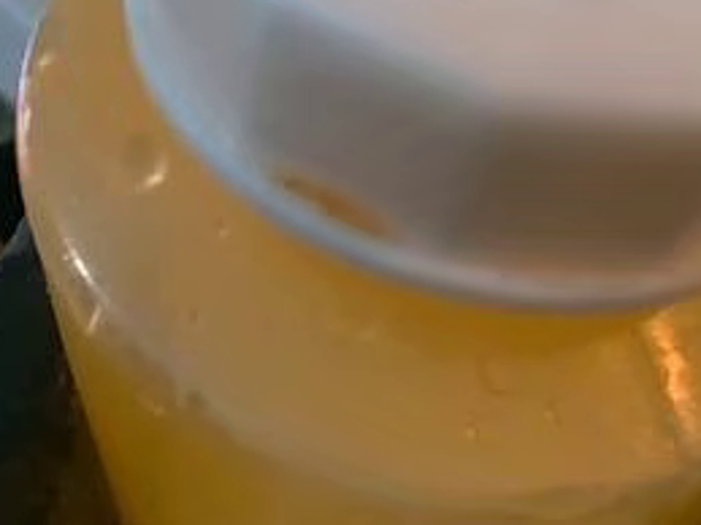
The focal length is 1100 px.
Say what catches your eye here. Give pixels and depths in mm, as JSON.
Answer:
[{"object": "yellow juice bottle", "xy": [437, 336], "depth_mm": 60}]

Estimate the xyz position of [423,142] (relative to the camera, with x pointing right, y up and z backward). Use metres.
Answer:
(0.004, 0.006, -0.058)

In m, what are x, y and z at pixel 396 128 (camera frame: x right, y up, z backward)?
(0.002, 0.007, -0.057)

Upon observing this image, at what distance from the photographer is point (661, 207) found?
0.061 meters

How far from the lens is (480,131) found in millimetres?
58

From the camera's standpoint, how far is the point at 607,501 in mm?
60

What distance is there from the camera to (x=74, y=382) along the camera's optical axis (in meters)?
0.063

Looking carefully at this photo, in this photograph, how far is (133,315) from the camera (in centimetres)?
5.7

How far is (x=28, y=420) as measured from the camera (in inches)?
2.38

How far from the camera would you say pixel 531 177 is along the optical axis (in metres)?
0.059

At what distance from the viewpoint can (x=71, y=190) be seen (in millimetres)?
60

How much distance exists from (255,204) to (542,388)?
1.8cm
